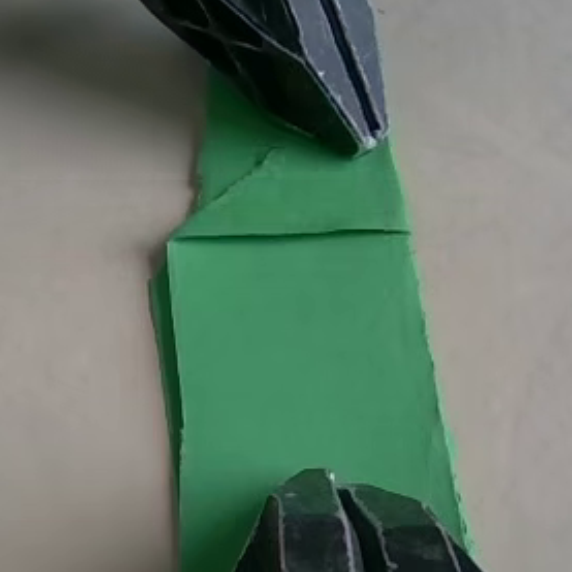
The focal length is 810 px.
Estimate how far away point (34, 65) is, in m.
0.15
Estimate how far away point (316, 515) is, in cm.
7.6
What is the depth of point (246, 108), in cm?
14.2
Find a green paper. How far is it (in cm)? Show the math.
Position in the image: (288, 312)
Opposite edges: (166, 381), (430, 359)
Span in pixels = √((430 - 166)² + (381 - 359)²) = 265 px
Actual span ≈ 3.9 cm
Distance = focal length × actual span / span in pixels = 810 × 3.9 / 265 = 11.9 cm
